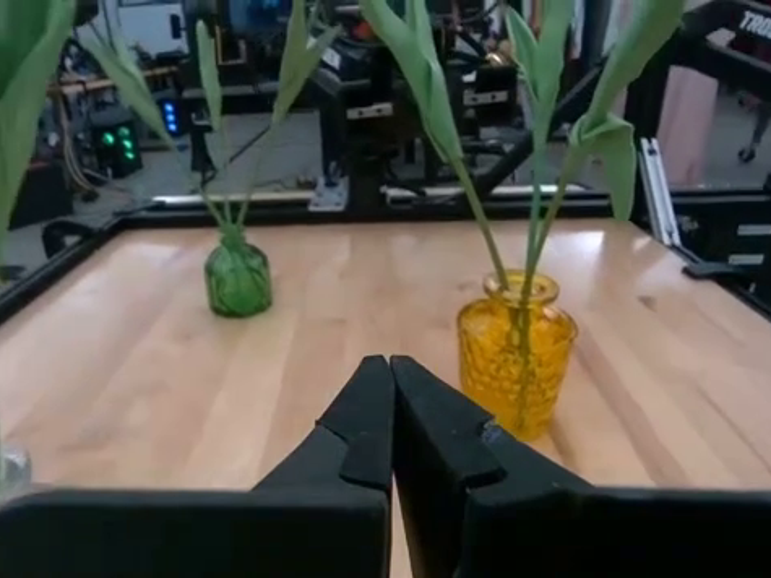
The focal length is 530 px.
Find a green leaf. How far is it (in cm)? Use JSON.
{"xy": [210, 91], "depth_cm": 51.5}
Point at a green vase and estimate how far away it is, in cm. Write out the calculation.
Pixel: (239, 283)
Endpoints: (232, 229), (242, 318)
Size in pixels = sqrt((242 - 232)^2 + (318 - 229)^2) = 90 px
True size ≈ 8.8 cm
Depth = focal length * true size / size in pixels = 530 * 8.8 / 90 = 51.8 cm
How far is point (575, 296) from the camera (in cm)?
52.5
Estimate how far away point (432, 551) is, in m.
0.075
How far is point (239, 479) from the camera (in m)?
0.325
